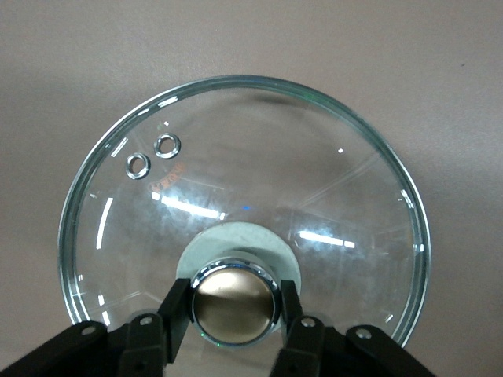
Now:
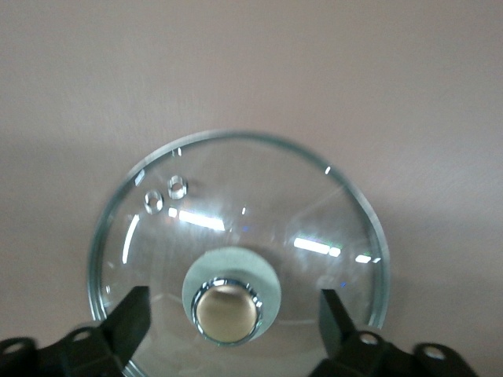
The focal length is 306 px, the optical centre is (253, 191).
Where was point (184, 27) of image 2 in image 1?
out of view
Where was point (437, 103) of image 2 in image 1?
[449, 82]
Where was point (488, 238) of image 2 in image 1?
[486, 222]
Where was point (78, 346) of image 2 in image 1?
on the gripper
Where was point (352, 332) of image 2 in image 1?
on the gripper
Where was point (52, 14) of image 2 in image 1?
out of view
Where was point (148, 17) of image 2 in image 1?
out of view
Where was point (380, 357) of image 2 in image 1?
on the gripper
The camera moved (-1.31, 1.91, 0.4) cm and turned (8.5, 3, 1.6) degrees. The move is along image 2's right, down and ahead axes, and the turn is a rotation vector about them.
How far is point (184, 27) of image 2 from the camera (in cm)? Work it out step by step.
Match in image 1: out of view, so can't triangulate
Estimated depth ≈ 23.5 cm
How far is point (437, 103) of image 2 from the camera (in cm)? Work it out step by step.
Match in image 1: (449, 82)
Lens distortion: small
Without the rotation = (449, 82) rotated by (-8.5, -3, -1.6) degrees = (418, 129)
Disparity in y = 129 - 103 = 26 px
Pixels from centre = 129 - 191 = -62 px
Depth = (focal length × move down - pixels from centre × move ahead) / disparity = (306 × 1.91 - (-62) × 0.4) / 26 = (584.46 - (-24.8)) / 26 = 609.26 / 26 = 23.4 cm
